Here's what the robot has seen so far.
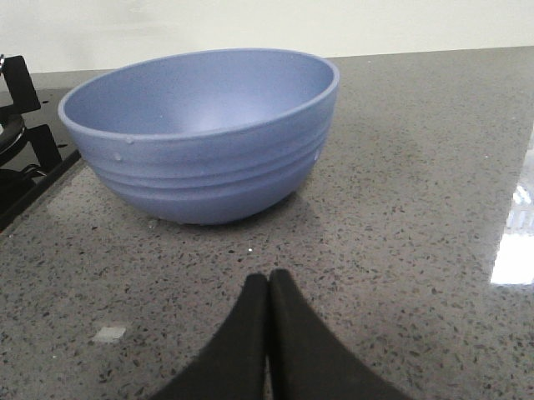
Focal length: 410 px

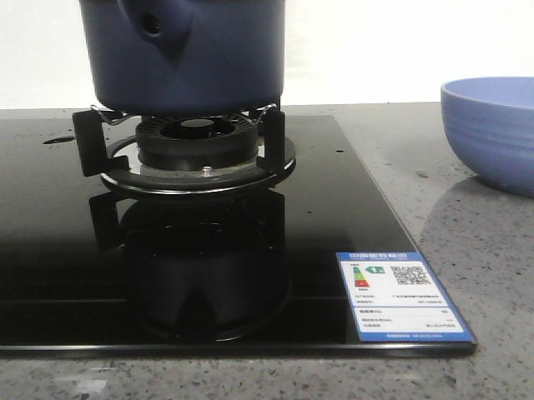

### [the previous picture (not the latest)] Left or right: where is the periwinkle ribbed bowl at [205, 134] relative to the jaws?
left

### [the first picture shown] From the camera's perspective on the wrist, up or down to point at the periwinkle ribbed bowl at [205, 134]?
up

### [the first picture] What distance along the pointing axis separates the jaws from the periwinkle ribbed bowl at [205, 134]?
6.3 cm

